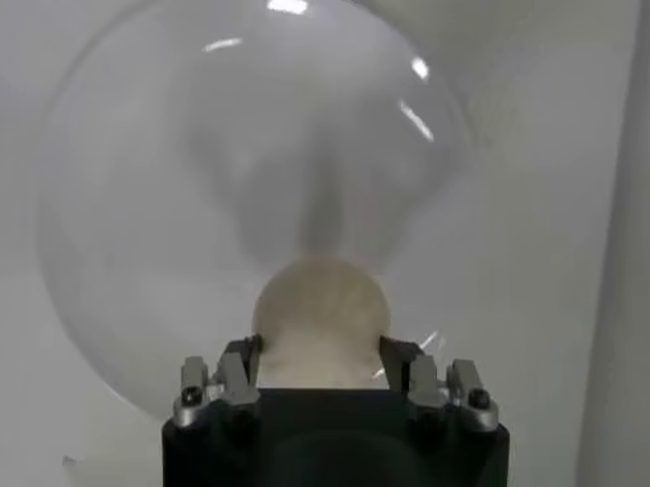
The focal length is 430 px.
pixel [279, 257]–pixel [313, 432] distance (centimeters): 18.7
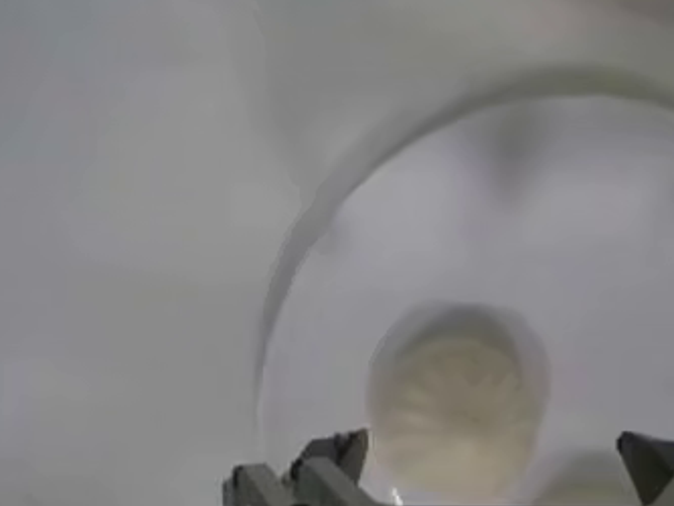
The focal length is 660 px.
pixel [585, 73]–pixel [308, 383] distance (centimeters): 21.0
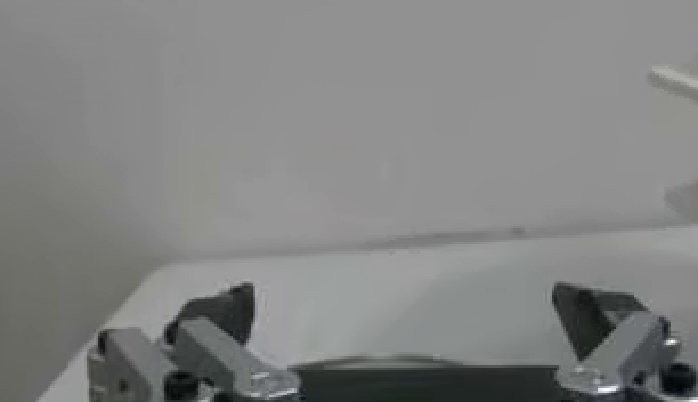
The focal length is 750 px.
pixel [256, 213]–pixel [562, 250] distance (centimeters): 28.2
